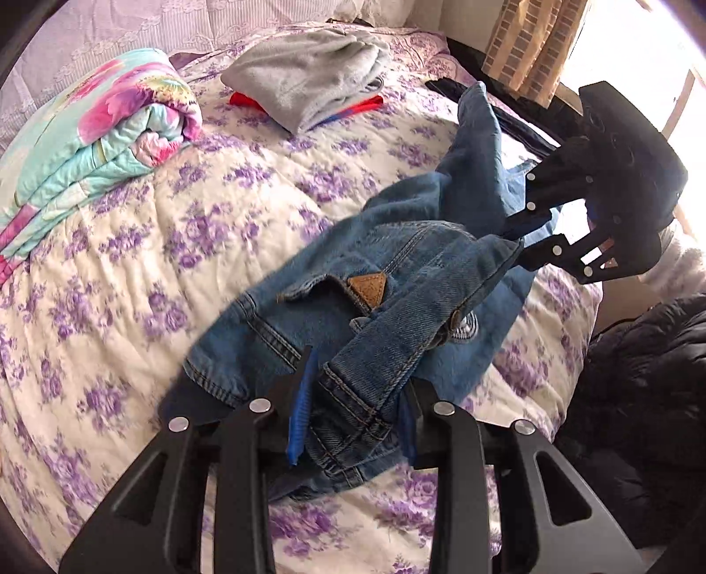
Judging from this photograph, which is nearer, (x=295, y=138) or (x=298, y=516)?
(x=298, y=516)

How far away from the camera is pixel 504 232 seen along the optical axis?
6.98 inches

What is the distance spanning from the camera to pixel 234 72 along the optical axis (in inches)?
11.44

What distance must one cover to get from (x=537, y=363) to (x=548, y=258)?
0.130m

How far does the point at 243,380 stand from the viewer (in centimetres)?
12.5

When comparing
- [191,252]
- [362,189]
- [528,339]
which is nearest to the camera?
[191,252]

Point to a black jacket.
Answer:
(640, 375)

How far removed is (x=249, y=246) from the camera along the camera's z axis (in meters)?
0.216

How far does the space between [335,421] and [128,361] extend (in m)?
0.169

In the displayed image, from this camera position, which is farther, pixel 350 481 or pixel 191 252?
pixel 191 252

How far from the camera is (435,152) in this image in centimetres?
37.4

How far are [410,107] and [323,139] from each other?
26.3 centimetres

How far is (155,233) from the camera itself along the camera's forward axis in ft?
0.680

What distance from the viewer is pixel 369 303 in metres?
0.141

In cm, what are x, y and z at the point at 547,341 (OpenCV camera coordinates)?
(21.3, 5.5, 23.4)

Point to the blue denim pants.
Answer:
[397, 283]

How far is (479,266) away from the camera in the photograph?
127mm

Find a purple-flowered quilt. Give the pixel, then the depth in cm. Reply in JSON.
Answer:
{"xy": [155, 247], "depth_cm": 20.1}

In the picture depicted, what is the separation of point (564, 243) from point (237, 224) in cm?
26.2

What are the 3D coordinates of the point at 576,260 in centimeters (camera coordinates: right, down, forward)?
(15.3, -2.0, 13.7)
